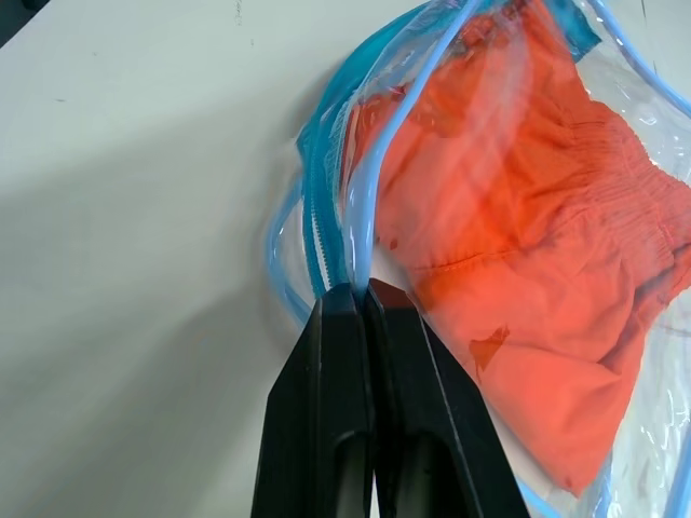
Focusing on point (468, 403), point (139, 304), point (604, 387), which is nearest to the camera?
point (468, 403)

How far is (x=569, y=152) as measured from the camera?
0.21 metres

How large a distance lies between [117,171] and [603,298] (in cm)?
20.3

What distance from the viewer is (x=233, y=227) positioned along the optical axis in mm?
149

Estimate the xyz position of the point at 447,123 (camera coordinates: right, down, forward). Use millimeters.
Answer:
(45, -55, 174)

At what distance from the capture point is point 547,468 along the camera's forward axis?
16.4cm

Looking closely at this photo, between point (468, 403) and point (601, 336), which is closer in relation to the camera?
point (468, 403)

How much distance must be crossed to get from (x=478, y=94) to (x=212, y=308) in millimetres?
145

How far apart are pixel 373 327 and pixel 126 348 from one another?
8.1 centimetres

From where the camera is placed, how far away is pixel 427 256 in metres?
0.16

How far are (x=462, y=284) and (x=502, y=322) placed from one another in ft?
0.08

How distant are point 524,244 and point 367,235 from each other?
111mm

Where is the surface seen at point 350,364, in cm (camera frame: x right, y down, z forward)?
(0.2, 1.6, 6.4)

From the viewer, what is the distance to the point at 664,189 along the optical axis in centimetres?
22.6

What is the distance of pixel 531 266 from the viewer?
17.8 centimetres

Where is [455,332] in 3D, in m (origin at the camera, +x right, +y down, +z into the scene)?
(0.042, 0.027, 0.155)

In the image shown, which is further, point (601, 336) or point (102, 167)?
point (601, 336)

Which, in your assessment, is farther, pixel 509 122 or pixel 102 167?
pixel 509 122

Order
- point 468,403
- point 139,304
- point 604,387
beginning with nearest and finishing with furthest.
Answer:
point 468,403
point 139,304
point 604,387

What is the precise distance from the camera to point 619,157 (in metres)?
0.22

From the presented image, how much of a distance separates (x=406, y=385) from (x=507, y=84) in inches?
7.23

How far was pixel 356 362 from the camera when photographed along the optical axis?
6.5 centimetres

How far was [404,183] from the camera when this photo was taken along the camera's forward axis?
0.16m
